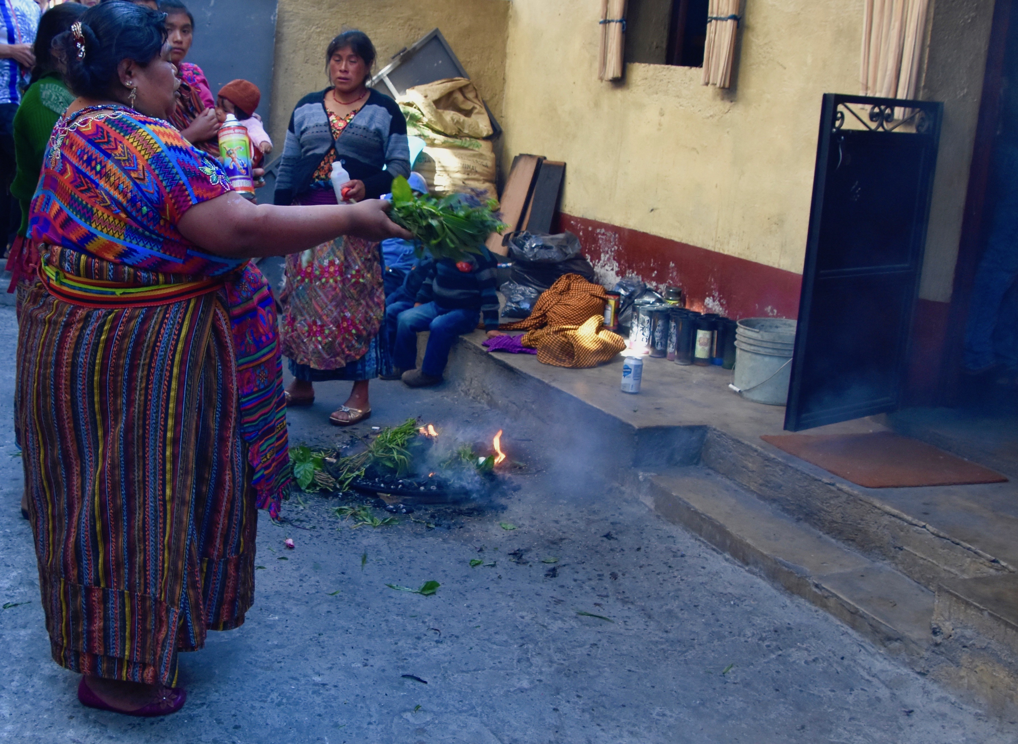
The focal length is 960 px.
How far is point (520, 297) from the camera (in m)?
7.148
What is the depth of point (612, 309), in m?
6.625
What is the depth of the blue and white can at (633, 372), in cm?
530.5
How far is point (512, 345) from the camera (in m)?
6.262
